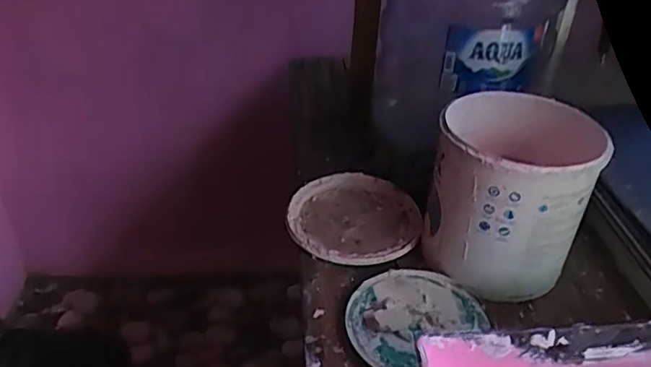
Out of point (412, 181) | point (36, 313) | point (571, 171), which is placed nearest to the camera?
point (571, 171)

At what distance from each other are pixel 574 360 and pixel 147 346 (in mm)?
1048

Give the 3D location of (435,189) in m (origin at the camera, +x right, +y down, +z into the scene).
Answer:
(0.126, 0.007, 0.634)

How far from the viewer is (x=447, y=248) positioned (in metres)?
0.635

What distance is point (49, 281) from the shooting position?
1407mm

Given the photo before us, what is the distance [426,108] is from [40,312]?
1047mm

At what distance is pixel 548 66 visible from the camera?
2.847 feet

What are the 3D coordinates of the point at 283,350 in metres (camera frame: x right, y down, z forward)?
(-0.103, 0.405, 1.348)

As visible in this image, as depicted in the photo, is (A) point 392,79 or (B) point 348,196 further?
(A) point 392,79

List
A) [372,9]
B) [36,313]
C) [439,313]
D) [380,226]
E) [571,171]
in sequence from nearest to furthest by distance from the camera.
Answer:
1. [571,171]
2. [439,313]
3. [380,226]
4. [372,9]
5. [36,313]

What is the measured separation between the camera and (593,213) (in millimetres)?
704

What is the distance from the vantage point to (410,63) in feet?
2.925

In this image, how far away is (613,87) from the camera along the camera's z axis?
1.028 meters

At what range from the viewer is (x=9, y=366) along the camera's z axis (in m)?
1.251

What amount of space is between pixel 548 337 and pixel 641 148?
21.02 inches

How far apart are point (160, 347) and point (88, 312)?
0.228 m

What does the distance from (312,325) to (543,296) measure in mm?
267

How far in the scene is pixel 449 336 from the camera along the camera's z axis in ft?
1.593

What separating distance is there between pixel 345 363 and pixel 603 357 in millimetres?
239

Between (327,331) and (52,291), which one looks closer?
(327,331)

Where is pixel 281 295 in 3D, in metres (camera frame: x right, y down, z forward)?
(-0.118, 0.296, 1.468)

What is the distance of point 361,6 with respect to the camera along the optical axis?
2.857ft
